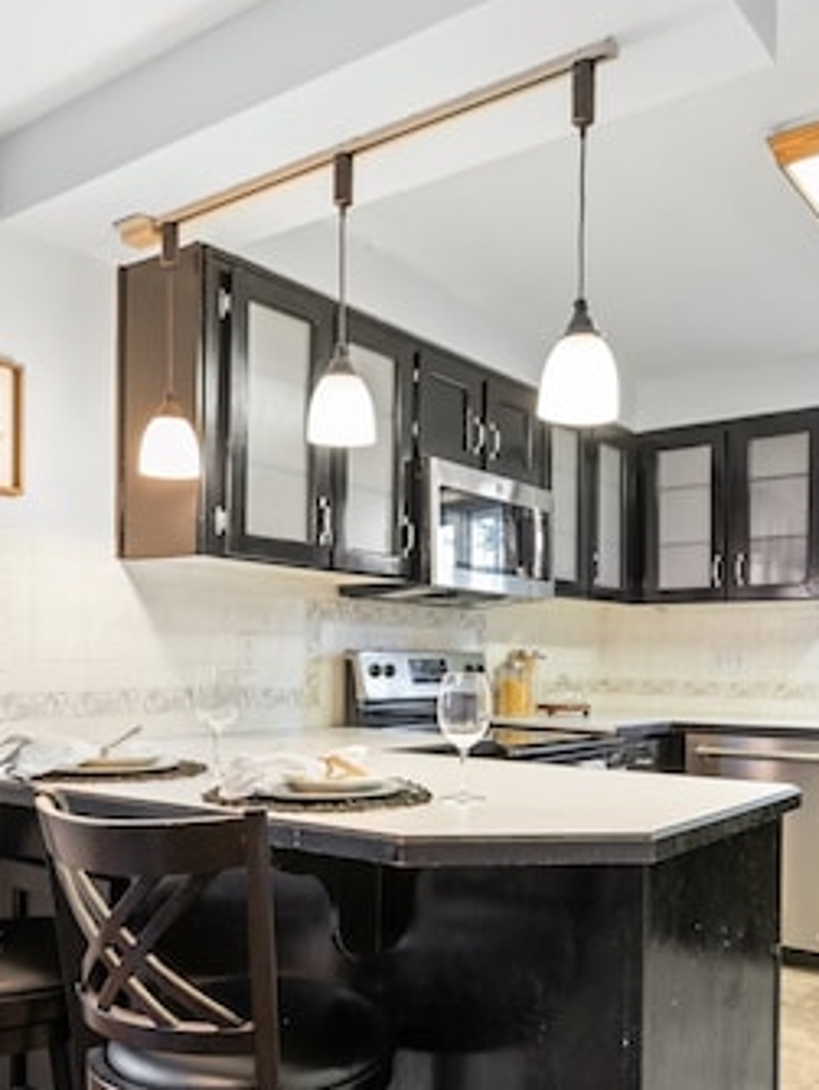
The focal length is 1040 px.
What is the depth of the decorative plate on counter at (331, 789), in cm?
170.1
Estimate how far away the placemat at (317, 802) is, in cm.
166.2
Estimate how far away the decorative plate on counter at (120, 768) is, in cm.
208.0
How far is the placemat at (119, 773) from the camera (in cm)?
203.8
